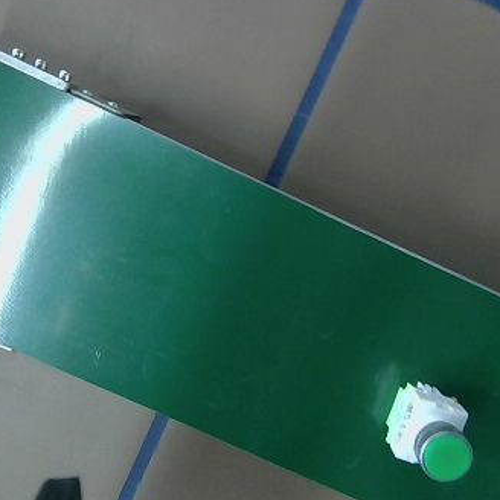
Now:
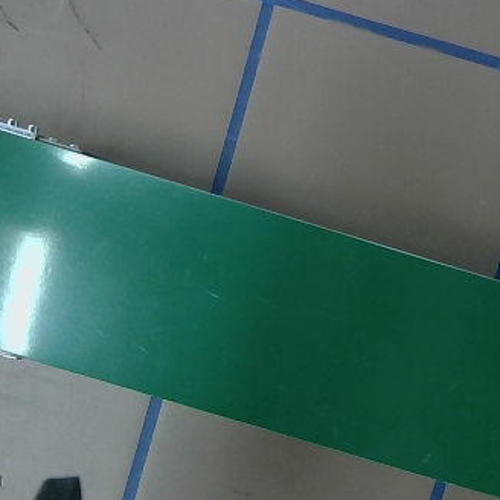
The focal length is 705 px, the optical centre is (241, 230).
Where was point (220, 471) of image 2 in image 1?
[229, 495]
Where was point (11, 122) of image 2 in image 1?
[38, 64]
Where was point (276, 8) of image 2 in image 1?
out of view
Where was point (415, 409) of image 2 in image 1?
[474, 478]
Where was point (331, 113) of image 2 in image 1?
[427, 103]
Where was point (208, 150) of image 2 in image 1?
[270, 126]
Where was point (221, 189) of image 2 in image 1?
[278, 178]
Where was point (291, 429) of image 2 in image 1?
[326, 479]
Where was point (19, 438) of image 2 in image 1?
[5, 425]
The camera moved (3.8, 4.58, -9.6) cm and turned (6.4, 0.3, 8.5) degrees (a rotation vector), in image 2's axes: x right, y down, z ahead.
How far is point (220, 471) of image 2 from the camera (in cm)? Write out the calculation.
In image 1: (229, 495)
Lens distortion: small
Corrected for the turn = (229, 495) rotated by (-6.4, -0.3, -8.5) degrees = (272, 588)
Parallax in y = 588 - 471 = 117 px
Pixels from centre = 588 - 230 = 358 px
Depth = (focal length × move down - pixels from centre × move ahead) / parallax = (705 × 4.58 - 358 × (-9.6)) / 117 = (3228.9 - (-3436.8)) / 117 = 6665.7 / 117 = 57.0 cm
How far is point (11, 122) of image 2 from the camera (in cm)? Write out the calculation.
In image 1: (38, 64)
Lens distortion: small
Corrected for the turn = (38, 64) rotated by (-6.4, -0.3, -8.5) degrees = (21, 176)
Parallax in y = 176 - 122 = 54 px
Pixels from centre = 176 - 230 = -54 px
Depth = (focal length × move down - pixels from centre × move ahead) / parallax = (705 × 4.58 - (-54) × (-9.6)) / 54 = (3228.9 - 518.4) / 54 = 2710.5 / 54 = 50.2 cm
